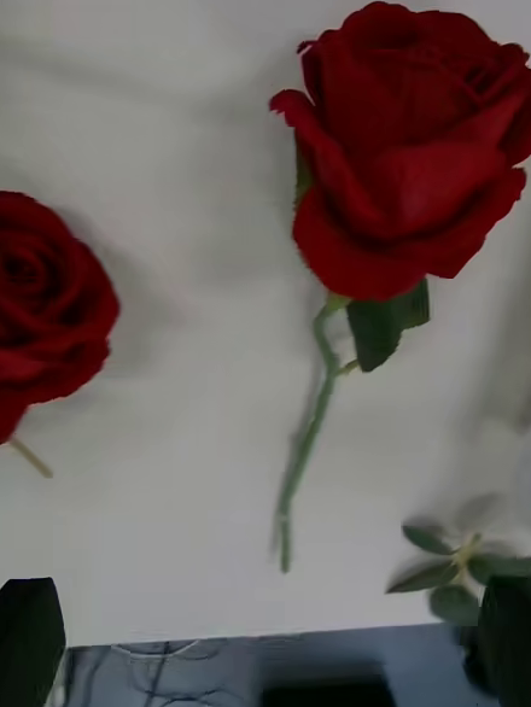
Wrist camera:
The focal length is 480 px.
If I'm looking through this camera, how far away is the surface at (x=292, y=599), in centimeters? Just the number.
35.6

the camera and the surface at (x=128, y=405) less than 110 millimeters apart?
No.

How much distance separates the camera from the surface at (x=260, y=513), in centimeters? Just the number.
29.8

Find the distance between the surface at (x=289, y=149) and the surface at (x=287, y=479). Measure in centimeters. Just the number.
18.4

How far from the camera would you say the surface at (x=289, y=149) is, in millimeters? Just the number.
183

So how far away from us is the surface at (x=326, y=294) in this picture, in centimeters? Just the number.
21.8

